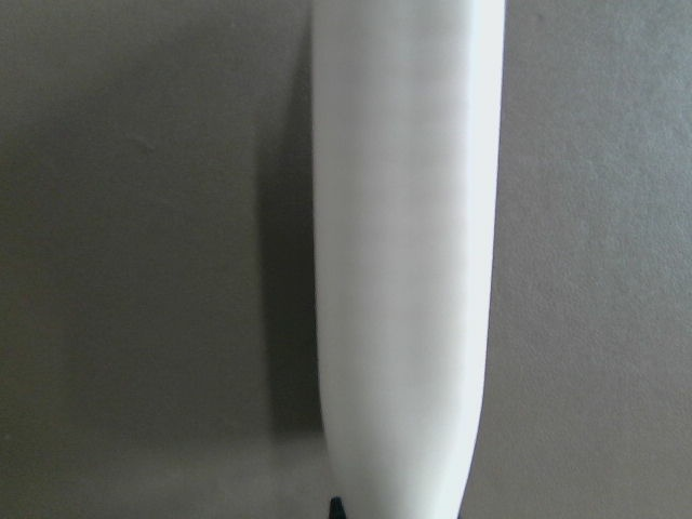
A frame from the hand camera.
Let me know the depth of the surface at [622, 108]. 17.0 centimeters
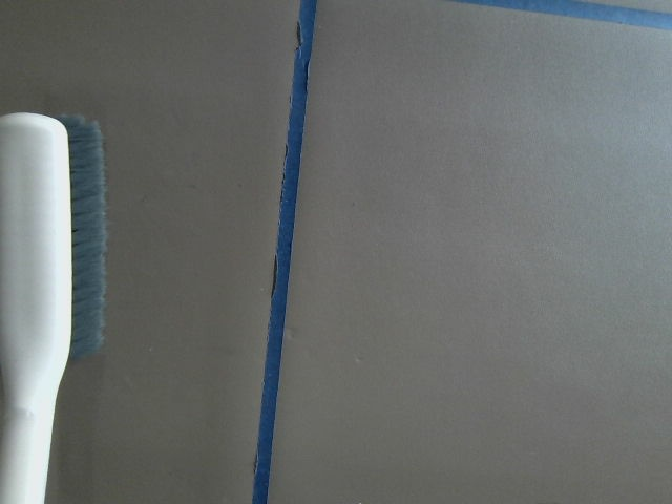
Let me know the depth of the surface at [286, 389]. 32.7 centimeters
